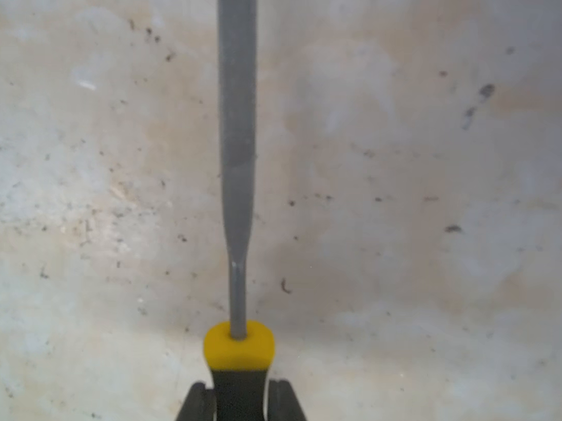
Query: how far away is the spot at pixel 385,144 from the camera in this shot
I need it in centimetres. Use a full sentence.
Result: From the lens, the spot at pixel 385,144 is about 9.4 centimetres away.
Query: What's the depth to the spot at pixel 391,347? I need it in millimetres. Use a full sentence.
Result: Measured from the camera, the spot at pixel 391,347 is 119 millimetres away.
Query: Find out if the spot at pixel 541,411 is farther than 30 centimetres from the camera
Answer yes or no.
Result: no
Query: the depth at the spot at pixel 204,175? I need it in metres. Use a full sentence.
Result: The spot at pixel 204,175 has a depth from the camera of 0.092 metres.
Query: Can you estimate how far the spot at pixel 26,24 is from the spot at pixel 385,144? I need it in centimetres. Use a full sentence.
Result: The actual distance between the spot at pixel 385,144 and the spot at pixel 26,24 is close to 9.4 centimetres.
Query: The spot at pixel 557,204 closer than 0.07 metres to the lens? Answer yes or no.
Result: no
